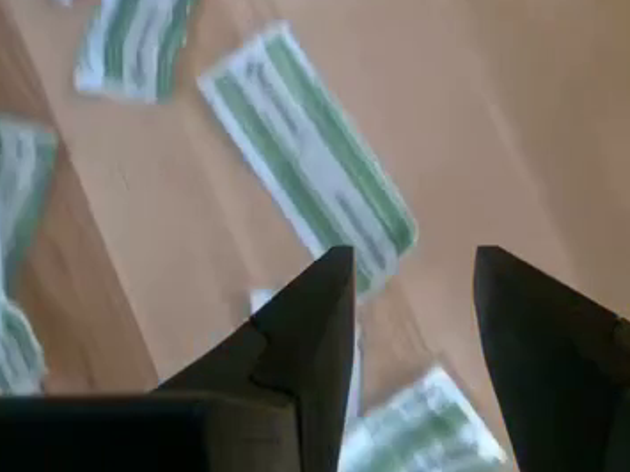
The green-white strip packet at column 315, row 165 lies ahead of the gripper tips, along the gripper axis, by 7.5 cm.
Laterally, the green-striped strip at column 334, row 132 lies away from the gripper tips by 2.1 cm left.
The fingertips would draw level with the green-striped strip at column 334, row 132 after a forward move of 7.8 cm.
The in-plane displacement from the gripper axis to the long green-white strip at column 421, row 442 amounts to 0.6 cm right and 8.3 cm down.
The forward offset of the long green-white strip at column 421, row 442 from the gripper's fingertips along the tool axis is 3.8 cm.
